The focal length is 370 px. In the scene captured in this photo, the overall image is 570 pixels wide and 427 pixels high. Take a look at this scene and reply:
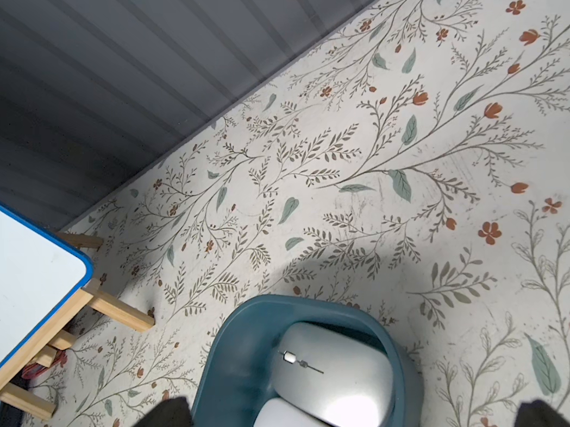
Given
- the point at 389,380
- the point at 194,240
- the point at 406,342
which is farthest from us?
the point at 194,240

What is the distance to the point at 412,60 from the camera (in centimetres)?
36.9

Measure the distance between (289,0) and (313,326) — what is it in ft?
1.260

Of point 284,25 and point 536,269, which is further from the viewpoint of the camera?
point 284,25

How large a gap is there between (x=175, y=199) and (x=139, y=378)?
8.56 inches

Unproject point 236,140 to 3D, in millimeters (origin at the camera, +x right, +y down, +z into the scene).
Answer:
(-61, -92, 516)

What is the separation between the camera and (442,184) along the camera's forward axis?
0.295 meters

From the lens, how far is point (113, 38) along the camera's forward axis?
507 mm

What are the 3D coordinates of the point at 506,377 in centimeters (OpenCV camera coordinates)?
(14.4, 10.0, 21.5)

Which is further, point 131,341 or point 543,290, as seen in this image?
point 131,341

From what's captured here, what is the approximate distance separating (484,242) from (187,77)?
0.460m

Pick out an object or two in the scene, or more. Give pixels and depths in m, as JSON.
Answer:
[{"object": "storage box", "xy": [222, 359], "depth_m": 0.307}]

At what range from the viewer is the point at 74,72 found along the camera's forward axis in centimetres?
54.2

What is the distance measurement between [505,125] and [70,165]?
2.146ft

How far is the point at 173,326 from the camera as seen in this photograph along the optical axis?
1.475 ft

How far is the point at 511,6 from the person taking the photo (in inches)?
12.37

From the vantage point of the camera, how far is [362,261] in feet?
1.048

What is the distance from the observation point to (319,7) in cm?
48.3
